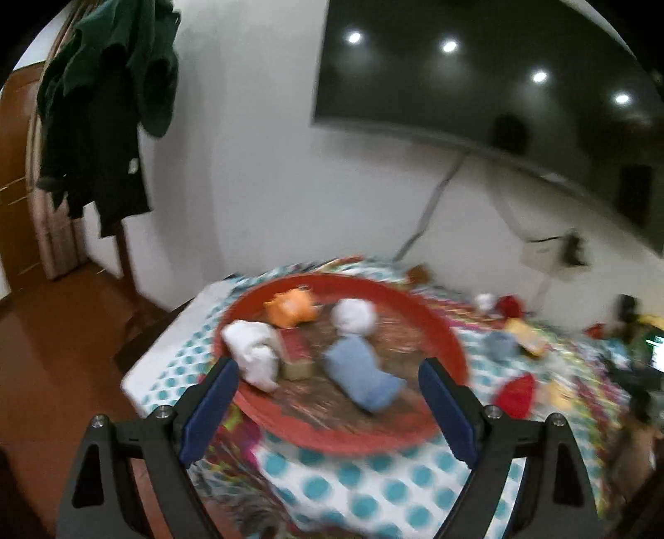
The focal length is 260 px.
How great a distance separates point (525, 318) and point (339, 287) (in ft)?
1.486

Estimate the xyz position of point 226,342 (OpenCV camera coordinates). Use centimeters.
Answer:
(-11.8, 6.6, 27.5)

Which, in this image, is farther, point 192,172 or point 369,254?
point 192,172

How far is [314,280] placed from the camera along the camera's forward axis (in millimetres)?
445

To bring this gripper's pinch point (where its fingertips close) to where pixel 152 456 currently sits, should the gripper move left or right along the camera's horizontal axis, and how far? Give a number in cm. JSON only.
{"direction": "left", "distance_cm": 4.9}

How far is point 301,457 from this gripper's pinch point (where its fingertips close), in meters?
0.143

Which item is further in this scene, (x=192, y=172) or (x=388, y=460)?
(x=192, y=172)

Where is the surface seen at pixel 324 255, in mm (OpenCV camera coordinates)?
(-8, -79, 657)

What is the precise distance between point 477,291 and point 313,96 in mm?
587

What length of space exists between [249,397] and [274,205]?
0.532 meters

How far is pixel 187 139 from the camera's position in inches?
26.29

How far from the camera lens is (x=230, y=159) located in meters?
0.643

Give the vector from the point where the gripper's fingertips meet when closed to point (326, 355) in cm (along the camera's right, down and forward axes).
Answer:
(-0.1, 4.7, 16.1)

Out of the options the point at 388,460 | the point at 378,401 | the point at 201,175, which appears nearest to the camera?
the point at 388,460

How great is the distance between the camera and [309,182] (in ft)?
1.936

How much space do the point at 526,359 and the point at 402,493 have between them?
342 mm

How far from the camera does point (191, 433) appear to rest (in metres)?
0.063

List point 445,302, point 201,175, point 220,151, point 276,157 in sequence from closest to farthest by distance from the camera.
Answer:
point 445,302 < point 276,157 < point 220,151 < point 201,175

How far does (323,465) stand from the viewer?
0.633 ft

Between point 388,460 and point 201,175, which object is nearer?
point 388,460

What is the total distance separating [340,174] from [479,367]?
49.0cm

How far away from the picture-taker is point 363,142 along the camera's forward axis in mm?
501

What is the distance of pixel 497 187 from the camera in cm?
42.4

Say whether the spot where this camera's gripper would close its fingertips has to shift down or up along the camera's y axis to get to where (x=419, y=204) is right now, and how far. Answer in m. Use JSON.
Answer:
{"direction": "up", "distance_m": 0.214}

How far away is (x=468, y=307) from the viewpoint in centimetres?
48.6

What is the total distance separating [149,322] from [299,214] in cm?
81.3

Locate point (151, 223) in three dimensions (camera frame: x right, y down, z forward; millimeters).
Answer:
(-782, -280, 913)
